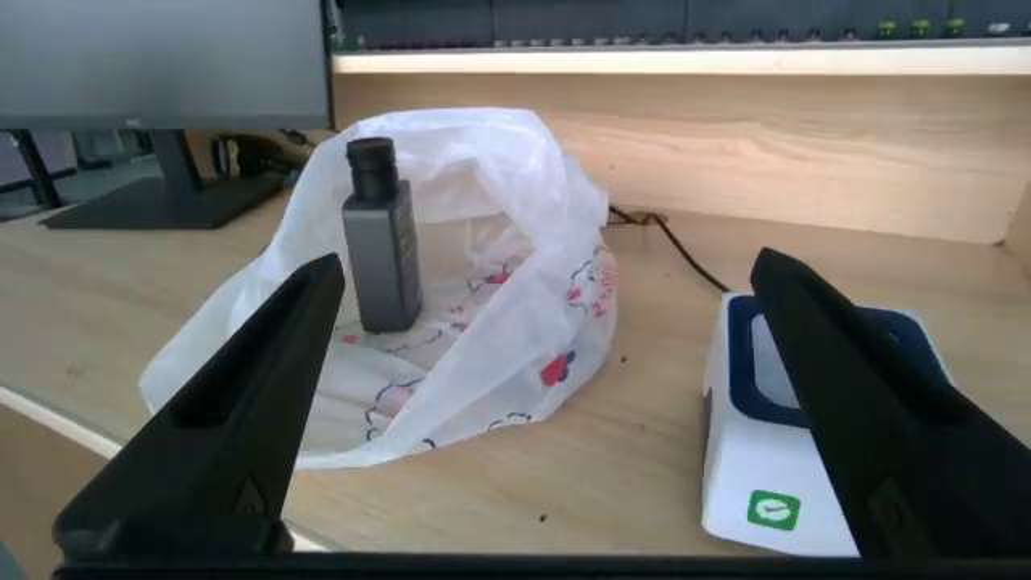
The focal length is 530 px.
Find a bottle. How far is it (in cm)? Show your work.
Position in the image: (377, 207)
Edges: (368, 139), (392, 331)
Apparent size = √((392 − 368)² + (331 − 139)²) = 193 px
Real size ≈ 14.3 cm
Distance = focal length × real size ÷ apparent size = 530 × 14.3 ÷ 193 = 39.3 cm
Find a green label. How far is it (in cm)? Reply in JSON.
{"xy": [775, 508], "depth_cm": 22.5}
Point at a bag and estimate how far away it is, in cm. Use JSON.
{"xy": [503, 347], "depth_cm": 30.0}
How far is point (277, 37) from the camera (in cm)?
61.5
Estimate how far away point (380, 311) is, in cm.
40.1
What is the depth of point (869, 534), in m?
0.08
